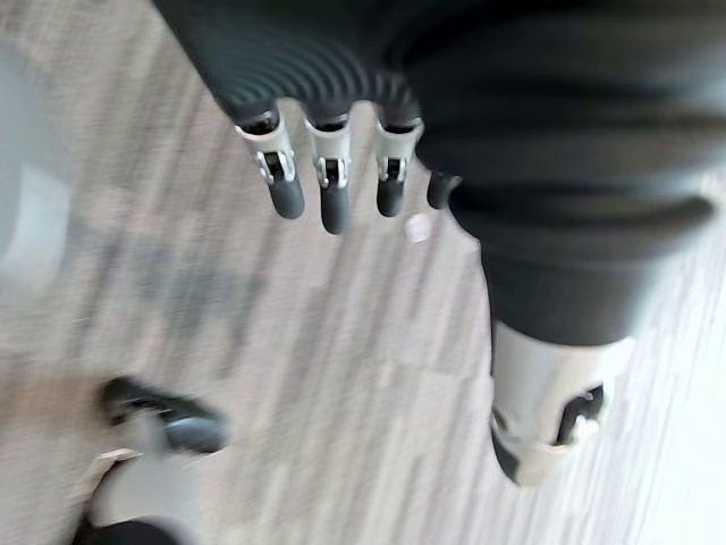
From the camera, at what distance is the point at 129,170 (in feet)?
1.60

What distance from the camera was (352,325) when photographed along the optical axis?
0.67 m

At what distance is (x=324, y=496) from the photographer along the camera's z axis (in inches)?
26.68

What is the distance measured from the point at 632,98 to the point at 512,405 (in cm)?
6.3

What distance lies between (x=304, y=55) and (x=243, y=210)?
1.750 ft

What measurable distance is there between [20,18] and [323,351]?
625 mm

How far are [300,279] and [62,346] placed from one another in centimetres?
34.2

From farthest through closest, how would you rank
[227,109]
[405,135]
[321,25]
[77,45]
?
[77,45], [405,135], [227,109], [321,25]

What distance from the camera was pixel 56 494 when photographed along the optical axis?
0.46 metres

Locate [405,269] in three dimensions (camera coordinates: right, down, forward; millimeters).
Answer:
(66, -25, 711)

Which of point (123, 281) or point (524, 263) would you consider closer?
point (524, 263)

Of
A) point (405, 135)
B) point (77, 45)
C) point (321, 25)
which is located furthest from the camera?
point (77, 45)

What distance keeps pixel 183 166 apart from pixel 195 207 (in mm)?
61

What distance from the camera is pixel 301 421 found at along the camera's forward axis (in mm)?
639

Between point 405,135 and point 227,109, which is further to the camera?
point 405,135

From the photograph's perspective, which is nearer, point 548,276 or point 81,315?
point 548,276

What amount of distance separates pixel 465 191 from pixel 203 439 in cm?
61.7

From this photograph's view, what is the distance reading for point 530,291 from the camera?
2.55 inches

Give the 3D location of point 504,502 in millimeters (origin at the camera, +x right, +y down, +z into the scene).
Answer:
(343, 580, 903)

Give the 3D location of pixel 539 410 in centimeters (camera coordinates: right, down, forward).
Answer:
(3.7, 2.8, 7.6)

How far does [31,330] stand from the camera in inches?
17.92

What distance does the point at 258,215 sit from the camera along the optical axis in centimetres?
57.0

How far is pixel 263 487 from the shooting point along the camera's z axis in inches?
24.27
